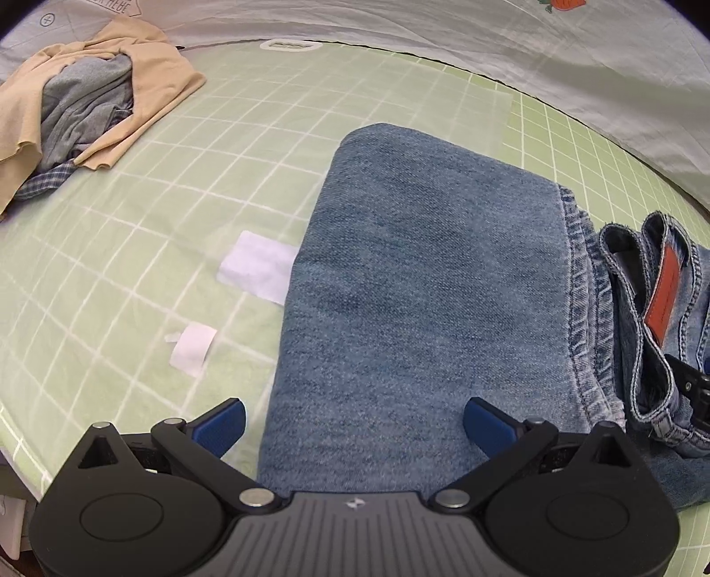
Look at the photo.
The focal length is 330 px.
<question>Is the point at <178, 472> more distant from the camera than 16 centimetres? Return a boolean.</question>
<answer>false</answer>
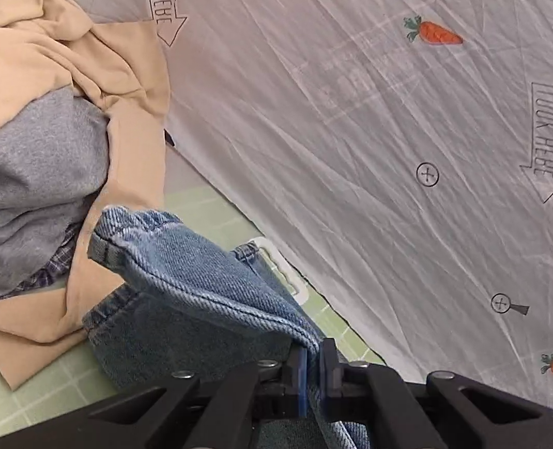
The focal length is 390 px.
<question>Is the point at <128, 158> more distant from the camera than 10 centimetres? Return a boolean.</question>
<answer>true</answer>
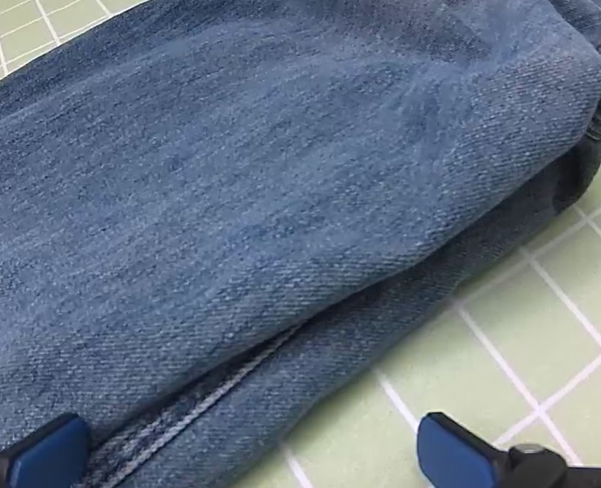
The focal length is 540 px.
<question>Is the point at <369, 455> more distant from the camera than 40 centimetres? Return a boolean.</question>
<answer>false</answer>
